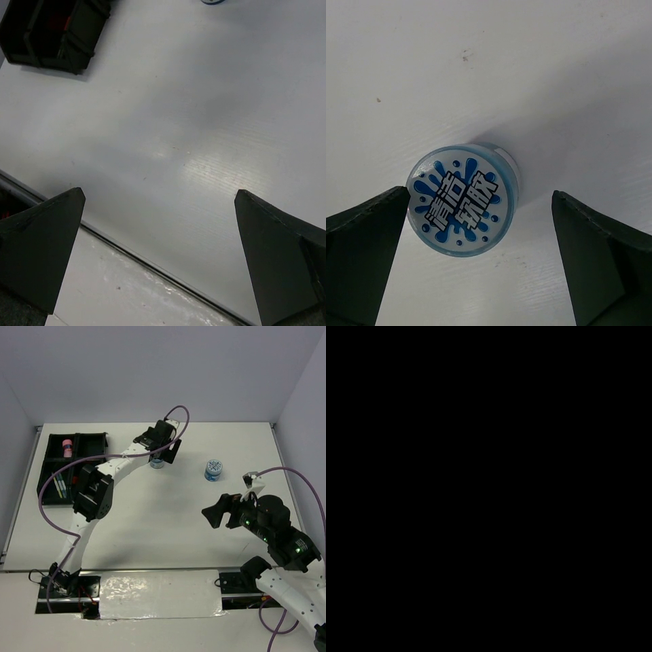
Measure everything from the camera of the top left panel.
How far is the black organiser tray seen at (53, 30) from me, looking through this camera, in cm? 57.7 centimetres
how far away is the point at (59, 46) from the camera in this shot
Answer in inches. 23.3 inches
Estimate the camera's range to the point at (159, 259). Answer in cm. 38.7 centimetres
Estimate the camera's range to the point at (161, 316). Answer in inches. 14.2 inches
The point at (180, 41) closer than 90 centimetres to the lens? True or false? True
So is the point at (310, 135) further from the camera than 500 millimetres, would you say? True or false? False
